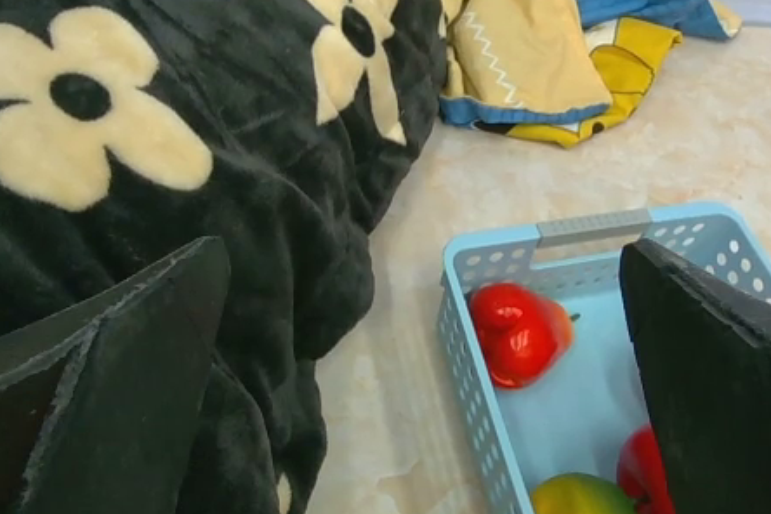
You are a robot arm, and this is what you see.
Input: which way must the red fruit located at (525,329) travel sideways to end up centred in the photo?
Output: left
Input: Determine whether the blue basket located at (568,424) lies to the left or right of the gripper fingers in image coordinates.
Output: right
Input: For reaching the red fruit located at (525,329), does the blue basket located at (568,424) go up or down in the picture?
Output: up
